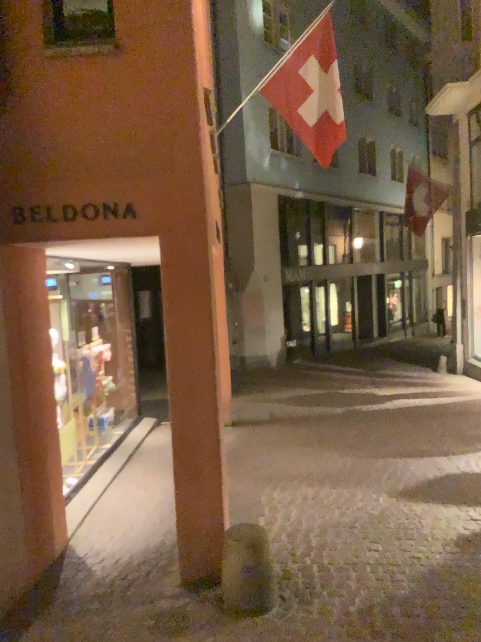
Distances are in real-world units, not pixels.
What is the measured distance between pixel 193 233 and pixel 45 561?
2384mm

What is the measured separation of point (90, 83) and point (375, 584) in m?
3.40

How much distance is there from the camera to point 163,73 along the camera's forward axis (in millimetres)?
3047

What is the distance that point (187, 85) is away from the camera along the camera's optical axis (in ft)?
10.0

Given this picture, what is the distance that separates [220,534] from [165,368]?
3.43ft

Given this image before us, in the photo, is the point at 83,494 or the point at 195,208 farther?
the point at 83,494

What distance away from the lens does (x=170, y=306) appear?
3.13 metres

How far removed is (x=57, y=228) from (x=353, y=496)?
337 centimetres

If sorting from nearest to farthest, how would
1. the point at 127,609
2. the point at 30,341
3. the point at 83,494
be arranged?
the point at 127,609 → the point at 30,341 → the point at 83,494

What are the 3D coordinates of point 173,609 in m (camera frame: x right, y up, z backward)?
(-0.38, -1.66, -3.04)

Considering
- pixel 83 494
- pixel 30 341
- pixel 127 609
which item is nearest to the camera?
pixel 127 609

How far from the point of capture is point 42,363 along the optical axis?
363 cm

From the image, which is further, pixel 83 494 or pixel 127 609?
pixel 83 494

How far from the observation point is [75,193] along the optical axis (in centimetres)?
310

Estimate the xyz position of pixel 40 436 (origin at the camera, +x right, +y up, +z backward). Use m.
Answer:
(-1.34, -0.82, -3.62)

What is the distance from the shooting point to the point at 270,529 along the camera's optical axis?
414 cm

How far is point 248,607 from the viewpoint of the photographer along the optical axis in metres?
3.00

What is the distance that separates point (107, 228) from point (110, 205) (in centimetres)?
13

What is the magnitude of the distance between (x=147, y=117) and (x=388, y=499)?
3.66 m

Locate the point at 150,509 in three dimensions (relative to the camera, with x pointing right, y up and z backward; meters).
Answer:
(-0.75, -1.65, -4.56)

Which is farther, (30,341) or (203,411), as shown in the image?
(30,341)

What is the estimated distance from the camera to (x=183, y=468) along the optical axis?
322cm

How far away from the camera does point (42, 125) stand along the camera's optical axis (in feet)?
10.0
